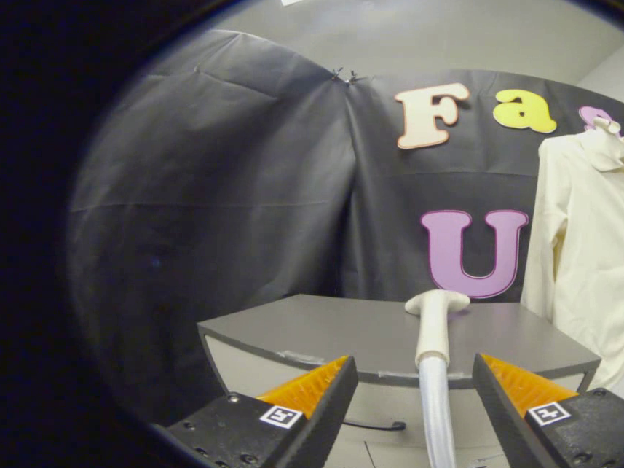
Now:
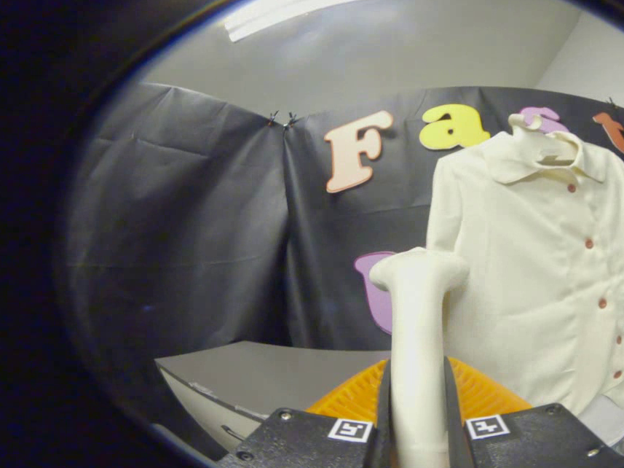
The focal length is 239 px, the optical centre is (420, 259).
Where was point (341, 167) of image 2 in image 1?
[414, 126]
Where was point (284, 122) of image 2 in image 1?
[346, 78]
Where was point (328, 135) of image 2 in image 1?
[398, 95]
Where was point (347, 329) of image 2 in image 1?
[400, 283]
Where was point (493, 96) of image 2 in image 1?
[556, 90]
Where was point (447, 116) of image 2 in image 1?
[518, 99]
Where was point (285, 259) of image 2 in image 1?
[349, 208]
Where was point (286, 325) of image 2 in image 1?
[341, 275]
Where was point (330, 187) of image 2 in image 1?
[402, 144]
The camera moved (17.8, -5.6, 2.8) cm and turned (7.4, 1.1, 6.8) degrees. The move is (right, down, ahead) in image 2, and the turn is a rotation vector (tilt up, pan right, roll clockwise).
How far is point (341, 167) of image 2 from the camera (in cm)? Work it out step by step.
Same point in image 1: (414, 126)
Lens distortion: too large to triangulate
Estimated depth ≈ 71.8 cm
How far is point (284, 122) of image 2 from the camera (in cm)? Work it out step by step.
Same point in image 1: (346, 78)
Lens distortion: too large to triangulate
Estimated depth ≈ 76.1 cm
